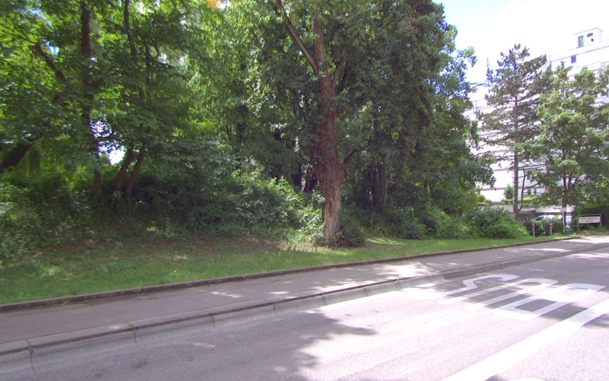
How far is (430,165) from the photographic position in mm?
22399

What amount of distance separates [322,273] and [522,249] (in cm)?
857

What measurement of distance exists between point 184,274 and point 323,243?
21.5 ft

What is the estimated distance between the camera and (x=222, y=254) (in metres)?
11.2

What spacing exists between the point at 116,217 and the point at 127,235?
1091mm

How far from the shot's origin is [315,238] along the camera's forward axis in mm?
14094

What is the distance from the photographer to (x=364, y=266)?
9651mm

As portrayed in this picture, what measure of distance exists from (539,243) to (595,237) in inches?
219

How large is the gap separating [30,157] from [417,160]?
1983 cm

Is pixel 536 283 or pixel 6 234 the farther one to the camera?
pixel 6 234

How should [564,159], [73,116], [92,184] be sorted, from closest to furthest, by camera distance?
[73,116] → [92,184] → [564,159]

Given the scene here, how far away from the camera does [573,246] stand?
49.0 ft

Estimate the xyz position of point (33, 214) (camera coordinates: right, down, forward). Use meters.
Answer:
(-7.36, 0.63, 11.26)

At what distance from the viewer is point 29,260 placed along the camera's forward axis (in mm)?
9414

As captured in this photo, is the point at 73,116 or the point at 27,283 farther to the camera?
the point at 73,116

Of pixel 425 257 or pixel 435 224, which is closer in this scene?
pixel 425 257

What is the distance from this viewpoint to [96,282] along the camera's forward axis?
23.0 ft

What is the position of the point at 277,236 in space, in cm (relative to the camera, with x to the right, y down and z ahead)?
(-91, 151, 1405)

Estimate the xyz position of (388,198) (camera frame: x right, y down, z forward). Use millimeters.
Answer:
(4412, 406, 21926)

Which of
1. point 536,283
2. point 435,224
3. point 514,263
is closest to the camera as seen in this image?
point 536,283

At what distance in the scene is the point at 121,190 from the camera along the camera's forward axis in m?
14.3

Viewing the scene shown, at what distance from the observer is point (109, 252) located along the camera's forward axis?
10421mm

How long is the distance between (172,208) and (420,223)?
1180cm
